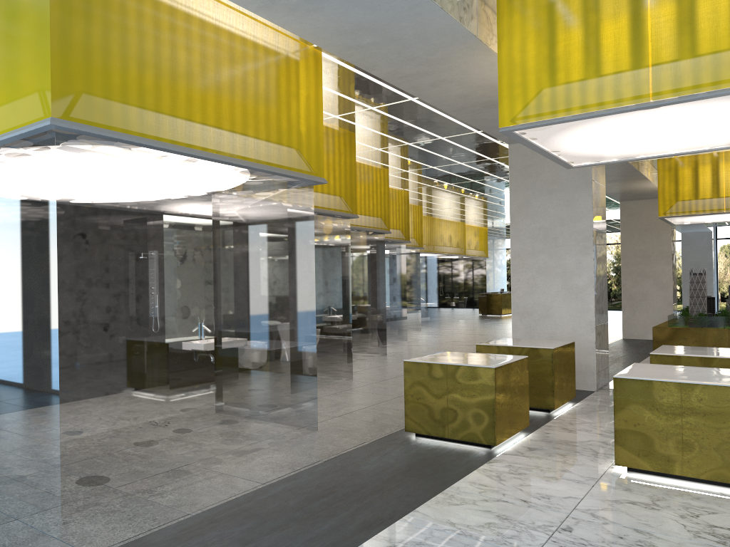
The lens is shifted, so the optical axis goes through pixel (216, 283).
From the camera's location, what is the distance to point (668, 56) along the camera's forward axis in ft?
20.8

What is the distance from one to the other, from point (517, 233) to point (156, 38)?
1005cm

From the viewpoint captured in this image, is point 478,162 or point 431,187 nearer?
point 478,162

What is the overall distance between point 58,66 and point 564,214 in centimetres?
1133

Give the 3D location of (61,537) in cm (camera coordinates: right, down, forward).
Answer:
(-143, 233, 556)

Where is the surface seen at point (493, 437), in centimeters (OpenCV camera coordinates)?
(368, 207, 811)

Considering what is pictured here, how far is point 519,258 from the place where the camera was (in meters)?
13.5

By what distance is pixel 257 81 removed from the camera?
8.29 metres

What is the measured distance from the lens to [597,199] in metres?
12.9

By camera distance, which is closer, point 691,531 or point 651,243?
point 691,531

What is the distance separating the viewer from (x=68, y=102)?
6038 millimetres

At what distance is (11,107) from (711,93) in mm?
7134

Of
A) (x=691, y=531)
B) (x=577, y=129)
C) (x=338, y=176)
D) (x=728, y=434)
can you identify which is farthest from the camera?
(x=338, y=176)

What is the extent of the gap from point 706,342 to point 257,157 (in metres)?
17.0

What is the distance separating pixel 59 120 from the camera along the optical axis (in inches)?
234

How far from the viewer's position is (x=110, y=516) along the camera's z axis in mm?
6040

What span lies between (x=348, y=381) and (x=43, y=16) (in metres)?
10.7

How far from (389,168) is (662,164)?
312 inches

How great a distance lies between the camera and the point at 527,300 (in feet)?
44.0

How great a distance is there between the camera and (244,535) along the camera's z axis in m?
5.56

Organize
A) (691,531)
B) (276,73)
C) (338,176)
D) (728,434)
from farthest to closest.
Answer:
(338,176) > (276,73) > (728,434) > (691,531)

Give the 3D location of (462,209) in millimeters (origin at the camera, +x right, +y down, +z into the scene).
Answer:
(12093, -3636, 29980)

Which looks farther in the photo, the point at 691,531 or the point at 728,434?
the point at 728,434
